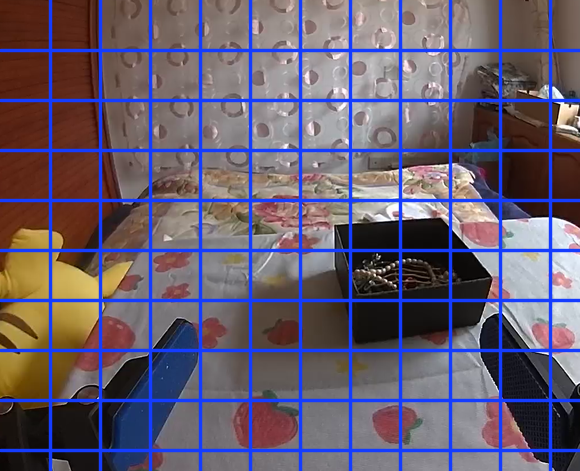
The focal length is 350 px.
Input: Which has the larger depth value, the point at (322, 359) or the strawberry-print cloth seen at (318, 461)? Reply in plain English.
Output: Checking the point at (322, 359) against the strawberry-print cloth seen at (318, 461), the farther from the camera turns out to be the point at (322, 359).
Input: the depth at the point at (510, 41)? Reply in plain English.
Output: The point at (510, 41) lies at roughly 1.80 m from the camera.
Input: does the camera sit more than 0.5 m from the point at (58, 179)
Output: Yes
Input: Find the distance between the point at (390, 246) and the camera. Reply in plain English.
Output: The distance between the lens and the point at (390, 246) is 0.39 m.
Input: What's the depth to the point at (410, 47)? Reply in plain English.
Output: The scene depth at the point at (410, 47) is 1.85 m.
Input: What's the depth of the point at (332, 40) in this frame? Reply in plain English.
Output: From the lens, the point at (332, 40) is about 1.85 m away.
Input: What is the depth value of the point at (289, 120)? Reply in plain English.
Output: The point at (289, 120) lies at roughly 2.07 m from the camera.
